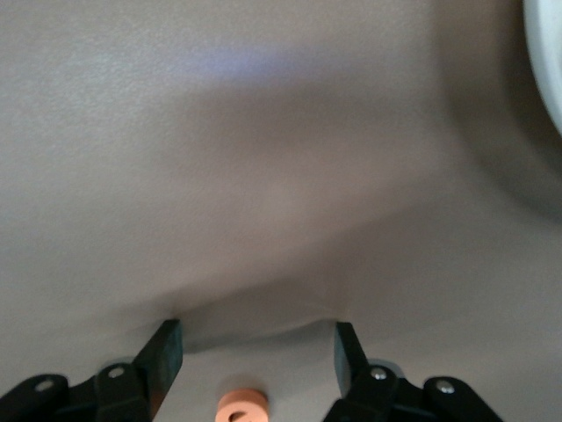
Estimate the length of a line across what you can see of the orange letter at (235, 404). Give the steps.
Actual size: about 2.4 cm
Endpoints: (218, 404), (268, 404)
Apparent size = 268 - 218 = 50 px
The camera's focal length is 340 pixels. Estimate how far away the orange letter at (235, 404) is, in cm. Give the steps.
Distance = focal length * actual size / apparent size = 340 * 2.4 / 50 = 16.3 cm
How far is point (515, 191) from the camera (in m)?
0.138
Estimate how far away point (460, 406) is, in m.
0.094
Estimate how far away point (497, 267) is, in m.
0.150
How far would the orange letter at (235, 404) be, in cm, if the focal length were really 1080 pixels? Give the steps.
Distance = focal length * actual size / apparent size = 1080 * 2.4 / 50 = 51.8 cm
